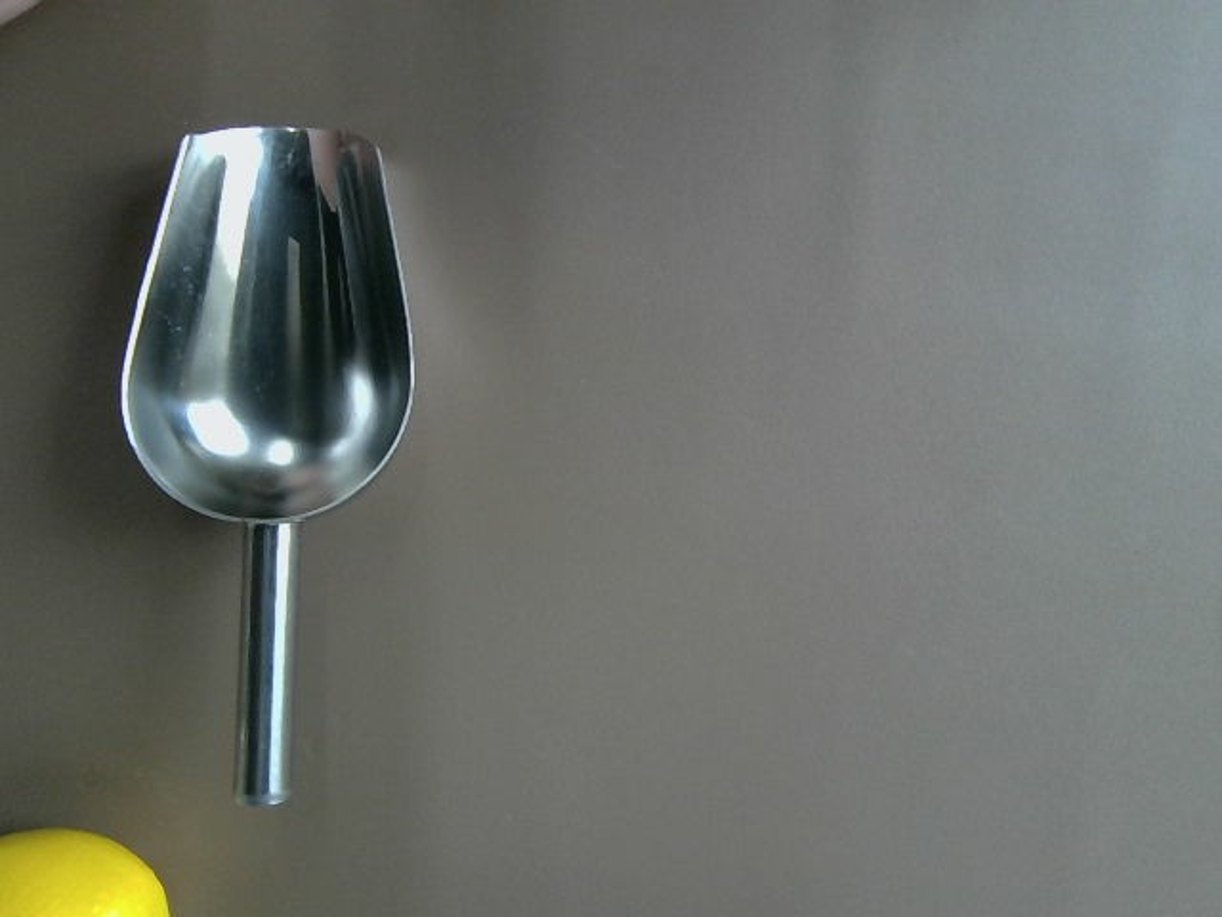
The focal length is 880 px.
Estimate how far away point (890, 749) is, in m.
0.372
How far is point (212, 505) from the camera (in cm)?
29.8
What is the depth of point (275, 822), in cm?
35.7
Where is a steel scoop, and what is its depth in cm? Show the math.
Pixel: (270, 344)
Opposite edges: (267, 128), (267, 803)
Apparent span = 803 - 128 = 675 px
Physical span ≈ 24.0 cm
Distance from the camera = focal length × physical span / apparent span = 880 × 24.0 / 675 = 31.3 cm
